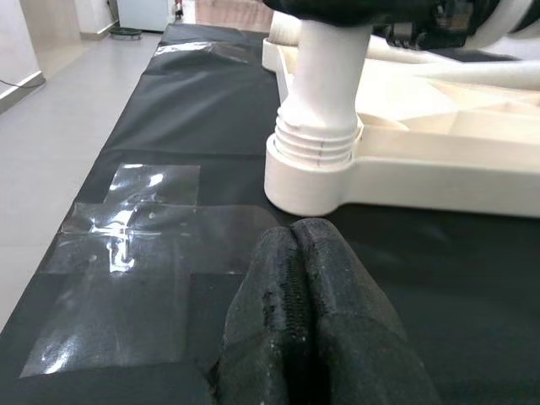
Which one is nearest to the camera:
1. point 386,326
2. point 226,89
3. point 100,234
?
point 386,326

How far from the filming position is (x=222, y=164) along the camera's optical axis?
0.876ft

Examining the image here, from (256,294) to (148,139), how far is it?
0.25 meters

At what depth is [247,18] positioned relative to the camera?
1163 millimetres

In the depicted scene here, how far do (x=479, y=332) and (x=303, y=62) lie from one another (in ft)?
0.55

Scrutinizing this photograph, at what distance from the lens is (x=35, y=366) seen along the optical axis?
13.1 cm

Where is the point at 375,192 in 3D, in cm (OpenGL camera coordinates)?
(6.9, 0.4, -23.3)

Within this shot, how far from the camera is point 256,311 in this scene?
0.06m

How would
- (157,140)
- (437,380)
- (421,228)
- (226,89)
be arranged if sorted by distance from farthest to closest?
(226,89)
(157,140)
(421,228)
(437,380)

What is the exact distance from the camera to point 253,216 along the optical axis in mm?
217

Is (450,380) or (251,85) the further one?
(251,85)

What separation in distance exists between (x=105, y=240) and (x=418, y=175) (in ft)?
0.65

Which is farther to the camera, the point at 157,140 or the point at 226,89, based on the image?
the point at 226,89

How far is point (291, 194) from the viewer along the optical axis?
21.7cm

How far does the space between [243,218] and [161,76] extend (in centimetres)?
27.9

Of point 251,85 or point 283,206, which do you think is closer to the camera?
point 283,206

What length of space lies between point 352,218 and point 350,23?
0.12m

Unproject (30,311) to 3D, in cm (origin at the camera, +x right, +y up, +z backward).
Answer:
(-11.0, -5.1, -14.8)

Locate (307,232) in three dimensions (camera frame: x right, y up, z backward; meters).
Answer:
(0.008, -0.008, -0.083)

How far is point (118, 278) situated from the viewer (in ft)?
0.55

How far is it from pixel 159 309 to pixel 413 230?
0.549ft

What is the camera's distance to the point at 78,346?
13.9 centimetres

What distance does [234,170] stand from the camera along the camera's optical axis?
26.2 cm
